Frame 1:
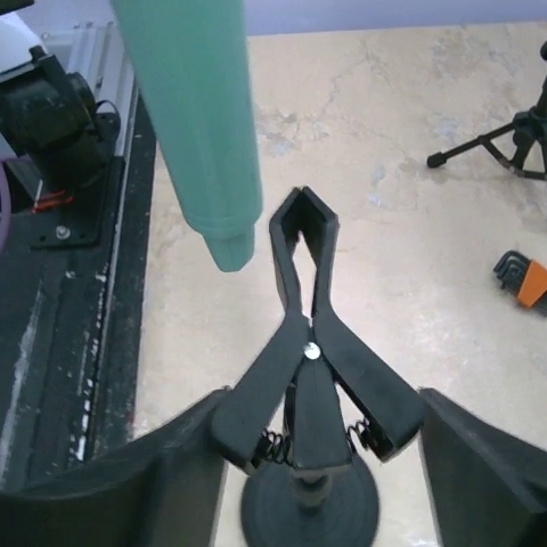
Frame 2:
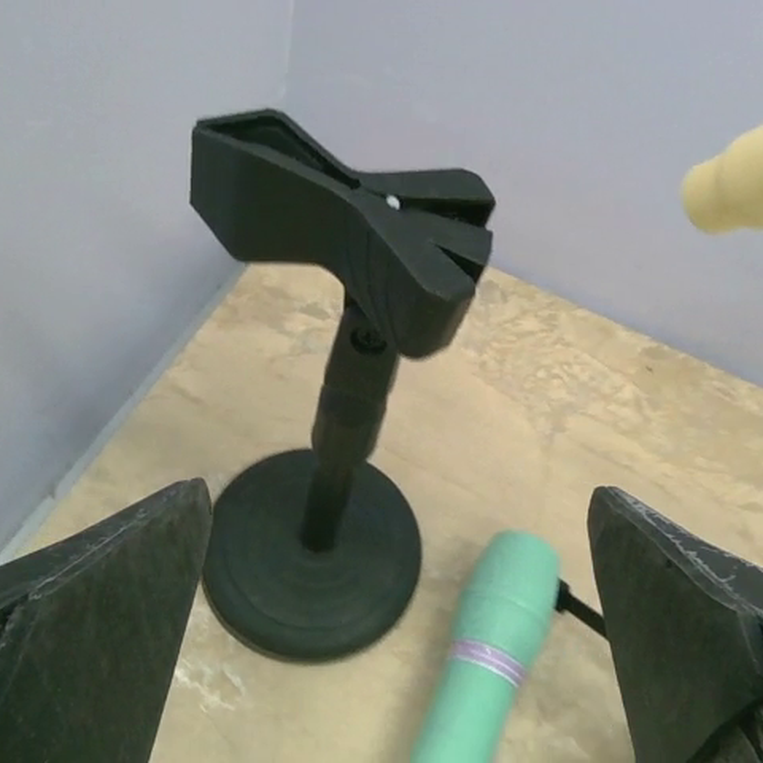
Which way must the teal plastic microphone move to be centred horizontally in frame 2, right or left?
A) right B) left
B) left

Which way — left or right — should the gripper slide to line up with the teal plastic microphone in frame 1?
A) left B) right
A) left

